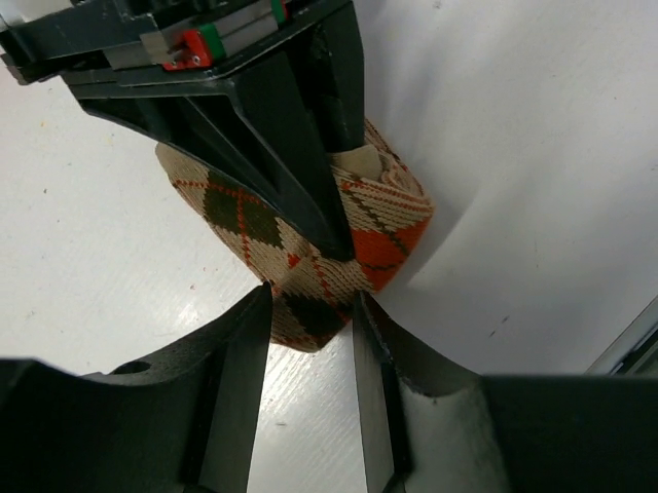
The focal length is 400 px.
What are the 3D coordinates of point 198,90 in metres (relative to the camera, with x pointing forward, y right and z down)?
(0.098, -0.032, -0.039)

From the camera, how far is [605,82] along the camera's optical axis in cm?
15.1

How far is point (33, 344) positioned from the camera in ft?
0.813

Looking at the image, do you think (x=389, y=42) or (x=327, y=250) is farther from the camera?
(x=389, y=42)

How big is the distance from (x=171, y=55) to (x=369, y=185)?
0.236ft

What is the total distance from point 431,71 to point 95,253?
20.7cm

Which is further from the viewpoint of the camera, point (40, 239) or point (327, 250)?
point (40, 239)

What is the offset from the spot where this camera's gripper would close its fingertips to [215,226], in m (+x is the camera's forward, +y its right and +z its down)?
(0.023, -0.042, -0.027)

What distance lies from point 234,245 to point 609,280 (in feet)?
0.480

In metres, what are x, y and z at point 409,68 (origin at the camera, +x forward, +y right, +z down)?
(0.177, 0.036, -0.080)

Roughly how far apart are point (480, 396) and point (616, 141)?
0.512 ft

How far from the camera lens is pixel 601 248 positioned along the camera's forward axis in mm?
149

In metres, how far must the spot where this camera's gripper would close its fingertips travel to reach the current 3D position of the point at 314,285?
0.007

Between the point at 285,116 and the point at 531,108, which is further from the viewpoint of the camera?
the point at 531,108

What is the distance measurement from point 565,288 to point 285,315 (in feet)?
0.357

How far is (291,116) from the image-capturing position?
10.9 centimetres

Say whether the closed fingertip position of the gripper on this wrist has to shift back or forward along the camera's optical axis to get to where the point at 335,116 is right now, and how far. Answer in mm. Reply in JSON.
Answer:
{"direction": "back", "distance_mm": 23}

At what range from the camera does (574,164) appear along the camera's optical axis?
15.4 centimetres

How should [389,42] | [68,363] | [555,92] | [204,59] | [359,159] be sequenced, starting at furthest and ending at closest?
[68,363] → [389,42] → [555,92] → [359,159] → [204,59]

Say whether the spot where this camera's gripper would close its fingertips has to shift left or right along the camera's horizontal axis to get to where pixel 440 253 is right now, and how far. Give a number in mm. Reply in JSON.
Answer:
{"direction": "right", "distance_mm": 53}

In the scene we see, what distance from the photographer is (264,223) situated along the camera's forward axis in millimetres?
163

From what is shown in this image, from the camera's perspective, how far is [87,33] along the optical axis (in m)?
0.100

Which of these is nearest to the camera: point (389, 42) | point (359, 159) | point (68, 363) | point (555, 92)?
point (359, 159)

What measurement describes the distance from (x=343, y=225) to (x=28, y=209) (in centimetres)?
23.0

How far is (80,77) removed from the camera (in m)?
0.137

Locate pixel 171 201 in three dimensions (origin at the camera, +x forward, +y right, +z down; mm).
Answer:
(218, -85, -26)

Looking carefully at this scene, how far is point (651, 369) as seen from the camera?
5.59 inches
